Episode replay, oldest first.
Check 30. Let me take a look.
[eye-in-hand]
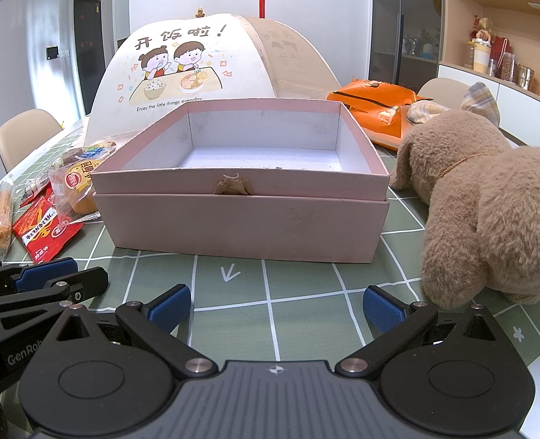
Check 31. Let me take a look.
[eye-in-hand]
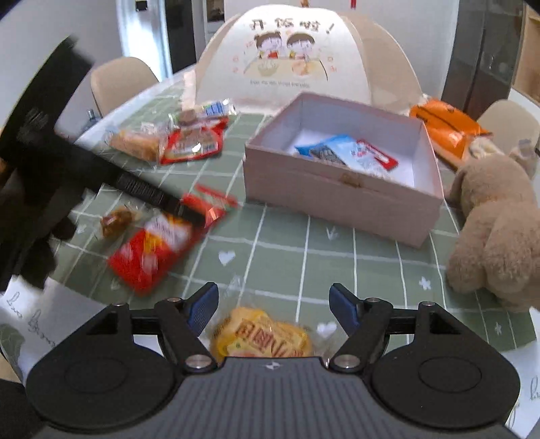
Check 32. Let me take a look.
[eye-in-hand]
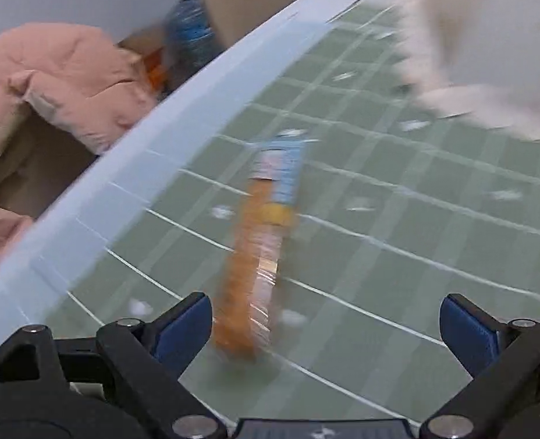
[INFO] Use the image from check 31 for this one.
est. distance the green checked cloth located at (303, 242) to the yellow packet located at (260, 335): 11.8 cm
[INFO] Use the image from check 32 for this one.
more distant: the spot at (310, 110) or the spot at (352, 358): the spot at (310, 110)
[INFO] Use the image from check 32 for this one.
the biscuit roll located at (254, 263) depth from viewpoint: 26.0 cm
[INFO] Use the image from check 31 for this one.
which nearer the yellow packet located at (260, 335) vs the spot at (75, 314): the yellow packet located at (260, 335)
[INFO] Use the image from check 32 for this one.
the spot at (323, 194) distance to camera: 32.3 cm
